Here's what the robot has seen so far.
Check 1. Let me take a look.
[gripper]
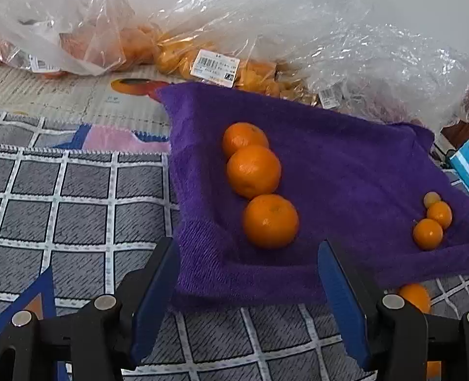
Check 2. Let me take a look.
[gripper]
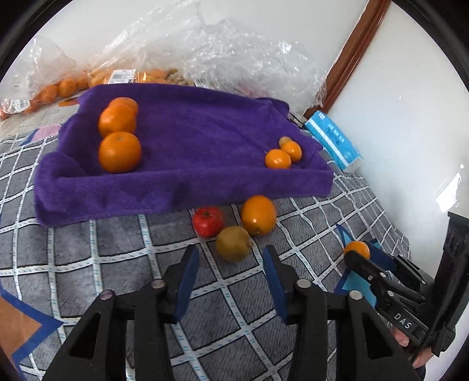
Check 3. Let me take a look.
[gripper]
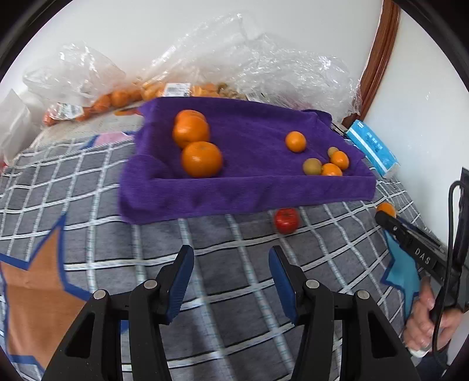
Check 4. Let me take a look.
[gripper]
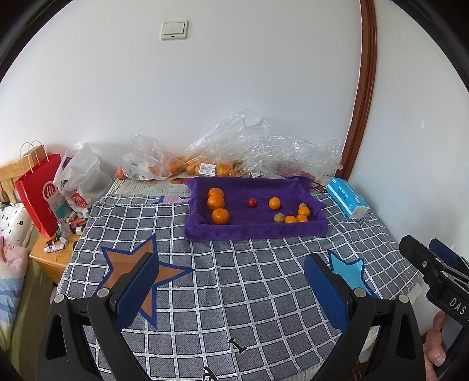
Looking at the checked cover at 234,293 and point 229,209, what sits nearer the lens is the checked cover at 234,293.
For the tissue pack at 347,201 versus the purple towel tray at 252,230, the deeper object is the tissue pack.
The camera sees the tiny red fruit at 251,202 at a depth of 47.4 cm.
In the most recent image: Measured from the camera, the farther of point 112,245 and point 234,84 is point 234,84.
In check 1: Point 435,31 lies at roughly 44.0 cm from the camera.
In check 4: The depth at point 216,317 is 24.0 cm.
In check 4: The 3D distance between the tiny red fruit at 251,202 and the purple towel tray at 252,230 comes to 11.2 cm.
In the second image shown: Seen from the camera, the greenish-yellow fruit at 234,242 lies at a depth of 12.3 cm.
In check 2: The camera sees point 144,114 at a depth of 20.5 cm.
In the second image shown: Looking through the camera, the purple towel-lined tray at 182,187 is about 12.8 cm away.
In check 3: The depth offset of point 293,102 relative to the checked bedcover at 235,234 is 19.5 cm.
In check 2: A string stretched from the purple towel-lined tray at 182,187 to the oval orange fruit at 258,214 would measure 6.5 cm.
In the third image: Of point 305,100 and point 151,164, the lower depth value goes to point 151,164.
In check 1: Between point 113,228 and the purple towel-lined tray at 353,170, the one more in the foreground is point 113,228.
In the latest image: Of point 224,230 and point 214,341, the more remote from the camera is point 224,230.
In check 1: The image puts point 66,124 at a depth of 24.0 cm.
